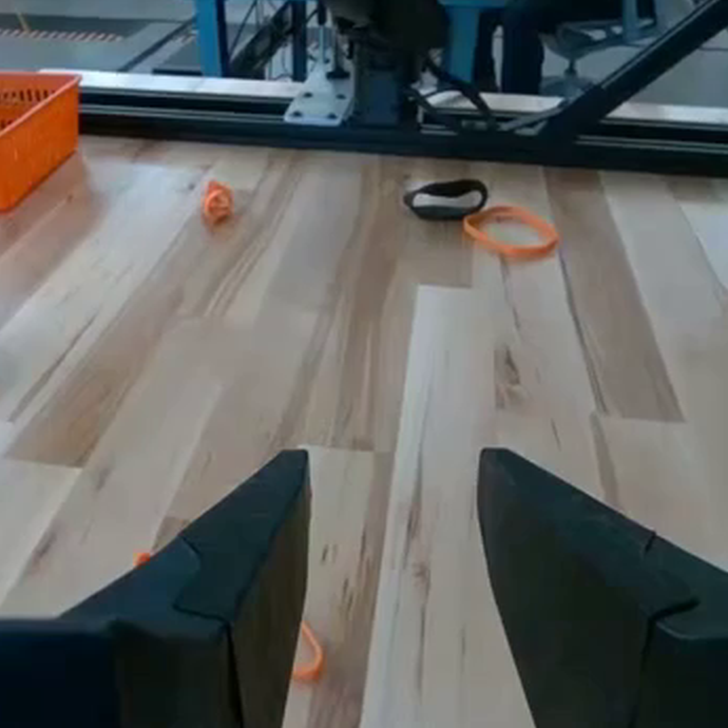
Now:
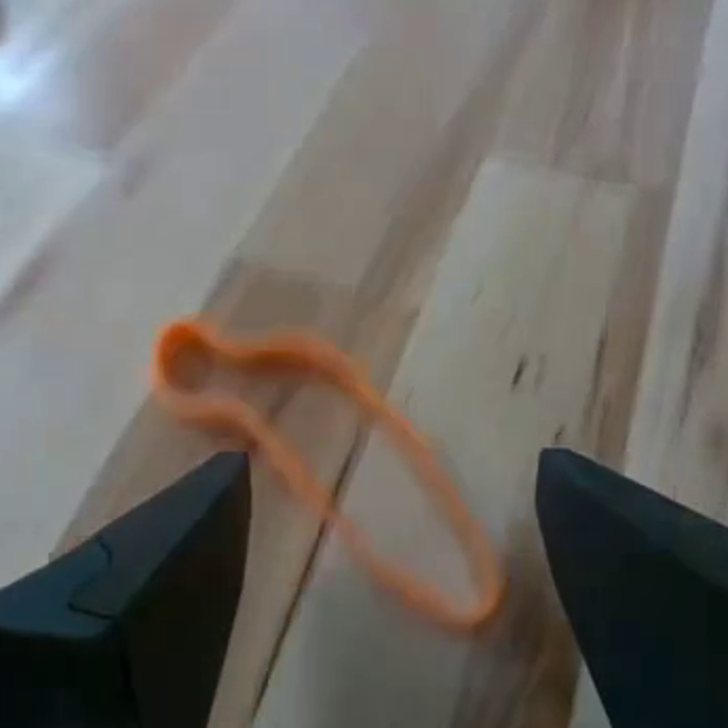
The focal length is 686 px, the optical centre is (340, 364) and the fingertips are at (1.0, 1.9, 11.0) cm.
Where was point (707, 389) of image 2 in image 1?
[416, 550]
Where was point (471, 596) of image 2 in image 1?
[310, 658]
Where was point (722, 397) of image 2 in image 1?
[423, 553]
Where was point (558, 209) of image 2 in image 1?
[337, 470]
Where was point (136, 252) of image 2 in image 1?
[108, 521]
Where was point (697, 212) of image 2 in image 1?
[406, 464]
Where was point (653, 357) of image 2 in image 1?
[389, 538]
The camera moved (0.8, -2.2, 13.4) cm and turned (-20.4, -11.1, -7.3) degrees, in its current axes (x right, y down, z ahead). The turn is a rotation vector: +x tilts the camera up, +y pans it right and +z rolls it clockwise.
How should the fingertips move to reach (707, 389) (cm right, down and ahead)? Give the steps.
In image 1: (416, 550)
Lens distortion: small
With the camera's turn undone = (416, 550) rotated by (20.4, 11.1, 7.3) degrees = (542, 320)
Shift in x = 542 - 707 = -165 px
Pixels from centre = 542 - 340 = 202 px
Depth = (focal length · move right - pixels from centre · move ahead) / shift = (686 · 0.8 - 202 · 13.4) / (-165) = (548.8 - 2706.8) / (-165) = -2158 / (-165) = 13.1 cm
Right of the camera = (x - centre x) · depth / focal length = (707 - 340) · 13.1 / 686 = 7.0 cm
Down from the camera = (y - centre y) · depth / focal length = (389 - 364) · 13.1 / 686 = 0.5 cm
From the fingertips = (right, down, depth) - fingertips = (7.0, 0.5, 13.1) - (1.0, 1.9, 11.0) = (6.0, -1.4, 2.1) cm
Would closing now pinch that exact spot? no
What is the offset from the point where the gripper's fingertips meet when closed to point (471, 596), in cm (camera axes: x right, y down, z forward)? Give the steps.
In image 1: (310, 658)
Lens distortion: small
With the camera's turn undone = (310, 658) rotated by (20.4, 11.1, 7.3) degrees = (422, 401)
Shift in y = 401 - 596 = -195 px
Pixels from centre = 401 - 364 = 37 px
Depth = (focal length · move down - pixels from centre · move ahead) / shift = (686 · (-2.2) - 37 · 13.4) / (-195) = (-1509.2 - 495.8) / (-195) = -2005 / (-195) = 10.3 cm
Right of the camera = (x - centre x) · depth / focal length = (471 - 340) · 10.3 / 686 = 2.0 cm
Down from the camera = (y - centre y) · depth / focal length = (596 - 364) · 10.3 / 686 = 3.5 cm
From the fingertips = (right, down, depth) - fingertips = (2.0, 3.5, 10.3) - (1.0, 1.9, 11.0) = (1.0, 1.6, -0.7) cm
Would closing now pinch that exact spot? maybe
